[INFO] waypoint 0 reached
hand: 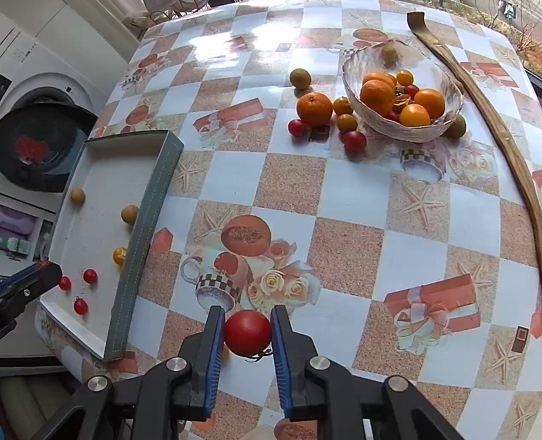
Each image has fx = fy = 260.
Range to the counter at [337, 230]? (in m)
0.236
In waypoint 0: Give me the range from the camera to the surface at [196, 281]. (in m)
0.259
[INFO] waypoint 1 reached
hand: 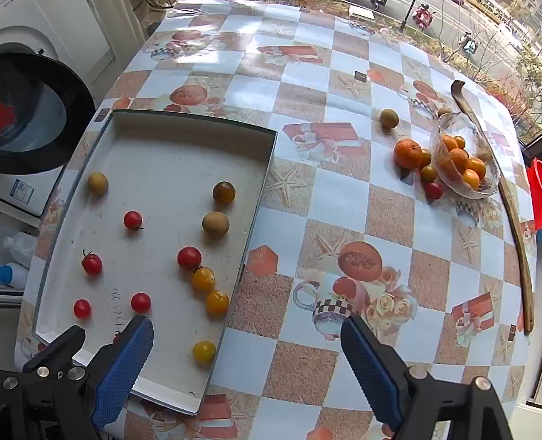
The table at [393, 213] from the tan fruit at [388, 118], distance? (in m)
0.130
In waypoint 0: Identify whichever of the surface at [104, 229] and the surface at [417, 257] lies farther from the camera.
surface at [104, 229]
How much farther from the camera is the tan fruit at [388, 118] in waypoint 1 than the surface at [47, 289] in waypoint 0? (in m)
0.170
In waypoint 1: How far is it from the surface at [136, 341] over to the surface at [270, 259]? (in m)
0.181
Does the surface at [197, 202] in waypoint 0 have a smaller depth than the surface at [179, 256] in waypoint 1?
No.
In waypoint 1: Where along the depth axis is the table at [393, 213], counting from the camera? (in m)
0.285
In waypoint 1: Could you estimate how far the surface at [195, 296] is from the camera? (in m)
0.237
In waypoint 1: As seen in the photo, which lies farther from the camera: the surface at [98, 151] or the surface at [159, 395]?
surface at [98, 151]
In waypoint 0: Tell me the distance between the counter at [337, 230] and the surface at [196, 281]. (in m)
0.151
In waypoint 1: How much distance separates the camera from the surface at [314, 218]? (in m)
0.275
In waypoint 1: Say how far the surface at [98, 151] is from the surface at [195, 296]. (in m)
0.212
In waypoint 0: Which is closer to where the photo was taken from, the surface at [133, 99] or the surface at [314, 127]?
surface at [314, 127]
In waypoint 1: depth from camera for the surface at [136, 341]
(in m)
0.086
